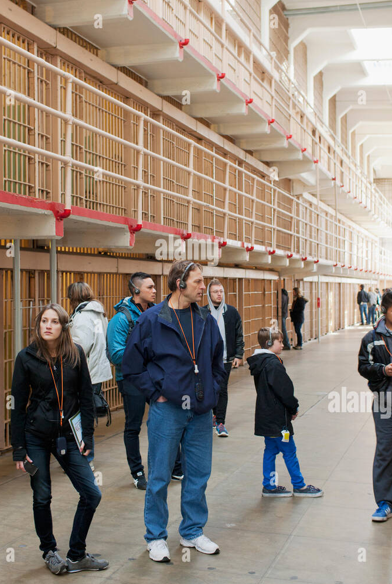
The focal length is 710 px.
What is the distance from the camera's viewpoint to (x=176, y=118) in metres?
12.5

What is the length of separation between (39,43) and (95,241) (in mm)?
2404

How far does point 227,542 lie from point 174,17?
890 cm

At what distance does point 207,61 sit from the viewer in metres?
11.3

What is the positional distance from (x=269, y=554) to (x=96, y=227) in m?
4.22

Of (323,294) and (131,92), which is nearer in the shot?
(131,92)

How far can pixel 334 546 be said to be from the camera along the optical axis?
4.78 meters

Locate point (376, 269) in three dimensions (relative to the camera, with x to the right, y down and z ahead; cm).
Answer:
(1054, -132, 4175)

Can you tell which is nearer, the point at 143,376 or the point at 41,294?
the point at 143,376

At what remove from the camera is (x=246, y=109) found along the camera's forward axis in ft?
45.4

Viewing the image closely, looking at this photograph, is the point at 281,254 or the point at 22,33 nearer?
the point at 22,33

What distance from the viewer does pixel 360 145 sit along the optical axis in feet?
128

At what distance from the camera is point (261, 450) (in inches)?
305

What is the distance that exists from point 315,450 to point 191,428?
11.4 feet

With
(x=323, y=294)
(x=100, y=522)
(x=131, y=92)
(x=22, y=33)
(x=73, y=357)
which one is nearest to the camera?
(x=73, y=357)

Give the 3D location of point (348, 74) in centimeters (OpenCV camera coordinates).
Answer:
(594, -843, 2757)

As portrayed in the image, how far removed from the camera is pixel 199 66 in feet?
36.6

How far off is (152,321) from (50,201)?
2137mm

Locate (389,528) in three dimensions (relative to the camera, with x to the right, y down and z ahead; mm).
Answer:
(1385, 1694, 5158)

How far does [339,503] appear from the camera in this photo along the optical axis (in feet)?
19.0

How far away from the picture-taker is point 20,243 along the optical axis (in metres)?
7.67

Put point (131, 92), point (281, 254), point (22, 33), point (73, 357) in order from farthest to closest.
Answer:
point (281, 254) → point (131, 92) → point (22, 33) → point (73, 357)

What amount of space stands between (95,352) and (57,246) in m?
2.48
